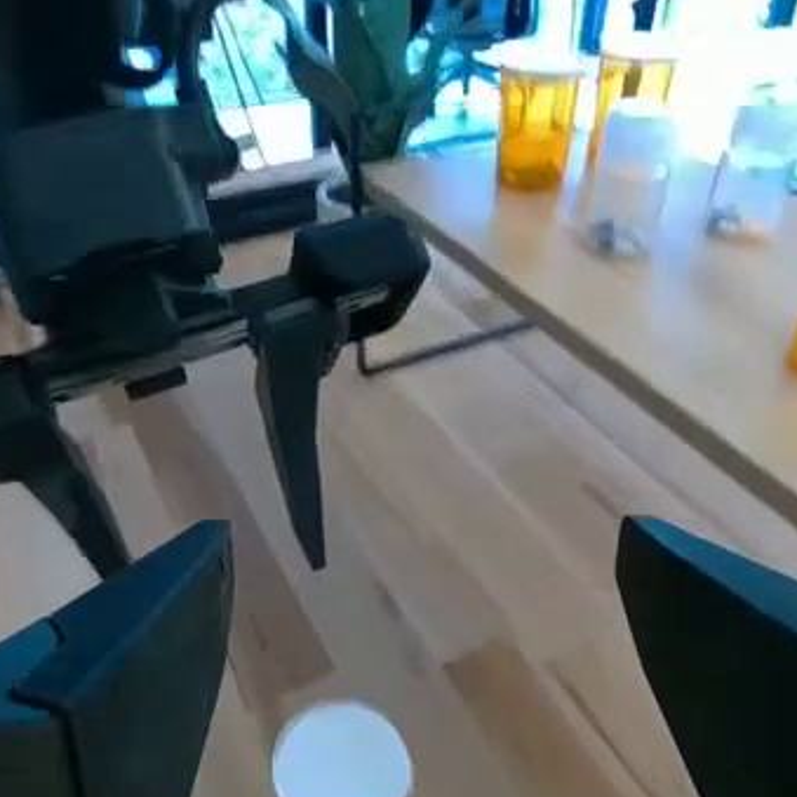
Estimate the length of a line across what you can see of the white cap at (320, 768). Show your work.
Physical size ≈ 4.6 cm
Opposite edges: (271, 768), (412, 768)
Apparent size = 412 - 271 = 141 px
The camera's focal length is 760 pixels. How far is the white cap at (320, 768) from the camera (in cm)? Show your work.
Depth = focal length * physical size / apparent size = 760 * 4.6 / 141 = 24.8 cm
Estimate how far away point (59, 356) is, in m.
0.223
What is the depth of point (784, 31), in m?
4.342
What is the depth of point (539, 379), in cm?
53.0
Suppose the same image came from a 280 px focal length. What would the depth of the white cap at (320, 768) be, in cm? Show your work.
Depth = focal length * physical size / apparent size = 280 * 4.6 / 141 = 9.1 cm
